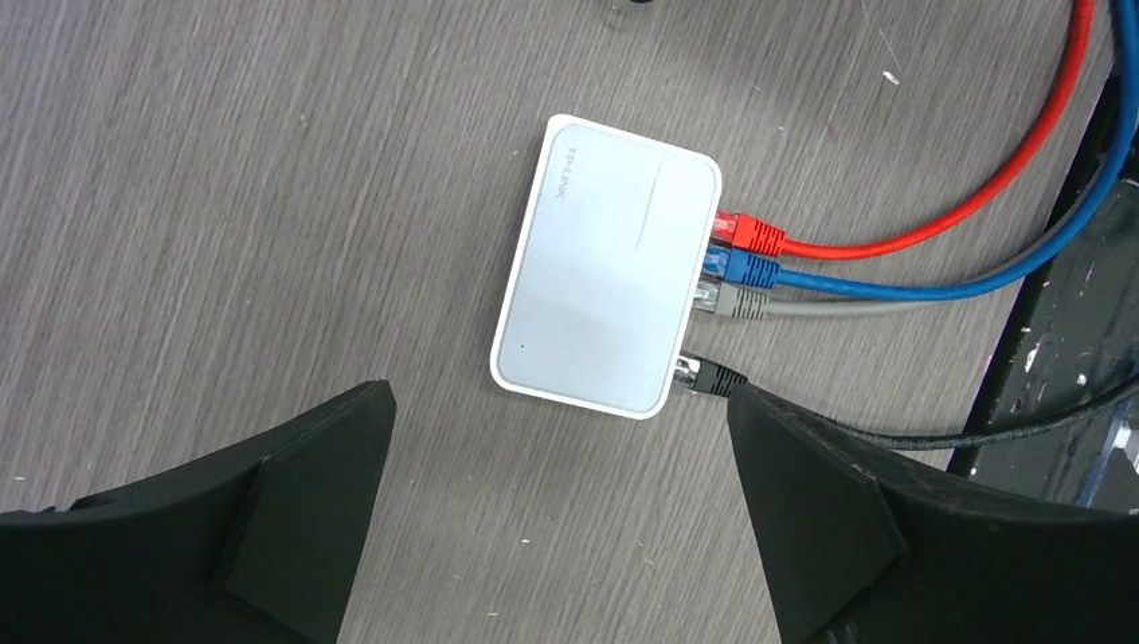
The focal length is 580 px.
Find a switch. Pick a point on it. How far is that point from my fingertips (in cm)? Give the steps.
Where the fingertips would meet: at (556, 395), depth ≈ 14.9 cm
Switch: at (606, 303), depth ≈ 21.7 cm
Forward = object depth - fingertip depth = 21.7 - 14.9 = 6.8 cm
Right of the fingertips ≈ 1.7 cm
Down from the fingertips ≈ -2.6 cm
Straight-line distance = sqrt(forward^2 + right^2 + down^2) = sqrt(6.8^2 + 1.7^2 + (-2.6)^2) = 7.5 cm
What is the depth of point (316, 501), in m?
0.105
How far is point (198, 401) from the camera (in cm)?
22.4
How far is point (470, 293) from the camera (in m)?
0.234
